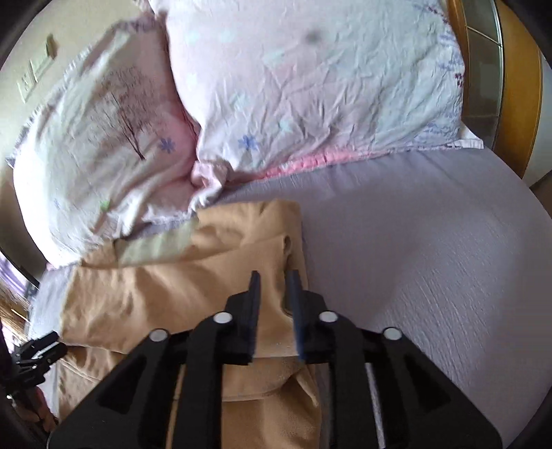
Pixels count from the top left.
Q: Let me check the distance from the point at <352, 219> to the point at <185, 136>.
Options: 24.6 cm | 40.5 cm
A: 24.6 cm
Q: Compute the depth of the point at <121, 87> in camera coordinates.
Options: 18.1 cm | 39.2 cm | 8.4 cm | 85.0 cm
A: 18.1 cm
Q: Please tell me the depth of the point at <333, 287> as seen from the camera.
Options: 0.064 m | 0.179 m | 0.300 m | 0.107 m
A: 0.179 m
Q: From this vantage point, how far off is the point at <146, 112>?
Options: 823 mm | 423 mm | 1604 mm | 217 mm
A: 217 mm
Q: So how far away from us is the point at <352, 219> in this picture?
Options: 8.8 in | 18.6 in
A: 8.8 in
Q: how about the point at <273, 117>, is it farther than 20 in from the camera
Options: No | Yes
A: No
